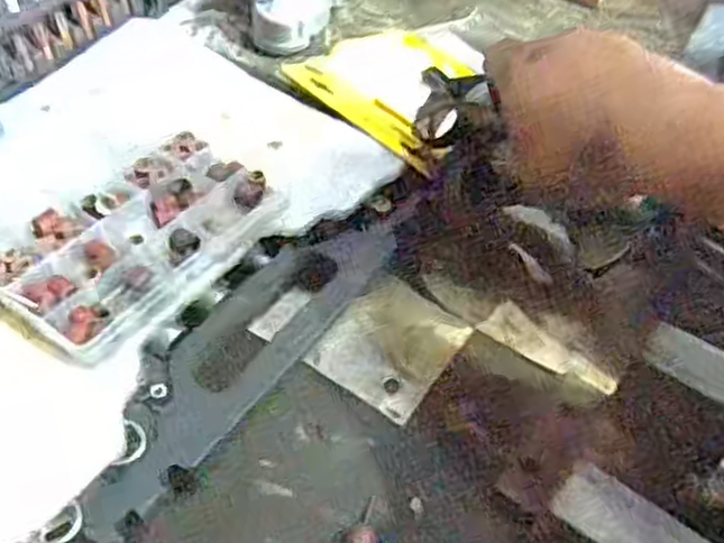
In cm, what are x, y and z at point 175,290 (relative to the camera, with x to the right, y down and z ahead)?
(-10.5, 1.0, 46.1)

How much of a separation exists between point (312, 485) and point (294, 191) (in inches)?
7.32

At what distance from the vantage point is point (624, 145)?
35.0 centimetres

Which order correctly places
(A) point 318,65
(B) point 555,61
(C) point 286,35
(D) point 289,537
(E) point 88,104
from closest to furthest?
1. (B) point 555,61
2. (D) point 289,537
3. (E) point 88,104
4. (A) point 318,65
5. (C) point 286,35

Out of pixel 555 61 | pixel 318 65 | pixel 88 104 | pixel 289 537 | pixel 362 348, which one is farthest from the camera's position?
pixel 318 65

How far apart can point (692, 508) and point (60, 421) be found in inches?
12.20

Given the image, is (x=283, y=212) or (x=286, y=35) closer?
(x=283, y=212)

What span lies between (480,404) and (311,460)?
0.361 feet

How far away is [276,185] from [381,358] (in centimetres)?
13.0

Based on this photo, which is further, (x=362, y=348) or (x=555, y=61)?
(x=362, y=348)

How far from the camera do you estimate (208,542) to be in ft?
1.389

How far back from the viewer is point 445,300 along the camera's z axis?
1.796 ft

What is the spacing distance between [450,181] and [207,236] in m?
0.171

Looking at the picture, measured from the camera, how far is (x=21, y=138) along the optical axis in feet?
1.794

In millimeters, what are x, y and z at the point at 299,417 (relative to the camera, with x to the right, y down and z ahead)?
(-37, 85, 477)

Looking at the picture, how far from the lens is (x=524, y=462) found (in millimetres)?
462

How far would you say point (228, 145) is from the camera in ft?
1.821

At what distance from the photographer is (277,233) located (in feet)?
1.672

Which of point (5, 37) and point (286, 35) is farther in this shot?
point (286, 35)

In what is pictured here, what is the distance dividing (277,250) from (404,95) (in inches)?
7.58

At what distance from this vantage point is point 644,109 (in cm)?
33.9

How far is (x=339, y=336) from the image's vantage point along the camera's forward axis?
0.520 meters

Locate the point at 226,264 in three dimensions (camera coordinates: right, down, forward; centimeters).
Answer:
(-8.1, -0.4, 48.7)
